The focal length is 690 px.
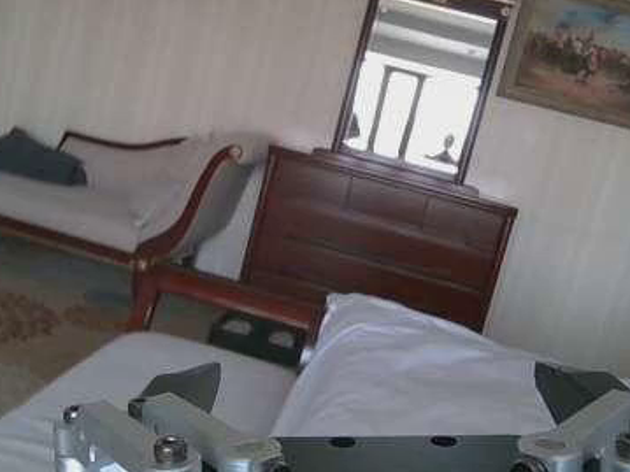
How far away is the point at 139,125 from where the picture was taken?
3.685 meters

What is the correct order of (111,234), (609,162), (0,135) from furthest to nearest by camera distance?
(0,135)
(609,162)
(111,234)

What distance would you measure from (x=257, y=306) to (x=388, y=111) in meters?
2.002

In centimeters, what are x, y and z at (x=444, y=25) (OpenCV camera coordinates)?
(64.7, -104.3, 338.7)

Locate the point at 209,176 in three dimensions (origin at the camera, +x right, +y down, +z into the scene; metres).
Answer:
(-0.436, -0.249, 2.925)

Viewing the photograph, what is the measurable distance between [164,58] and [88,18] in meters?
0.455

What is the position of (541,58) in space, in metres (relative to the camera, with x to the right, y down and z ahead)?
(1.129, -0.880, 3.379)

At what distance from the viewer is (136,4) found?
360.5 cm

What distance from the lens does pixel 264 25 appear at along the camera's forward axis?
3538 millimetres

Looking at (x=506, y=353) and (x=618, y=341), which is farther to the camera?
(x=618, y=341)

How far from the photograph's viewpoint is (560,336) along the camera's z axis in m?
3.549

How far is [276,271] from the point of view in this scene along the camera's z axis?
3231 millimetres

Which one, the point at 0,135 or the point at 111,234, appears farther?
the point at 0,135

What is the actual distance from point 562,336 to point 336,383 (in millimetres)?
2666

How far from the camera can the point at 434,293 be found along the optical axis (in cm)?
315.2

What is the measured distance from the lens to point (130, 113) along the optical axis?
368.3 centimetres

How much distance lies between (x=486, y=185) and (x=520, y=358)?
2040mm

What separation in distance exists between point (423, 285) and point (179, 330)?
43.63 inches

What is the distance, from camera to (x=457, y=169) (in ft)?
11.404

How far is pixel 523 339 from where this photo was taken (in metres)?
3.574

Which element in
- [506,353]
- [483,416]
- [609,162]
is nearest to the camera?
[483,416]

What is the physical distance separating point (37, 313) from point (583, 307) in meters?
2.581
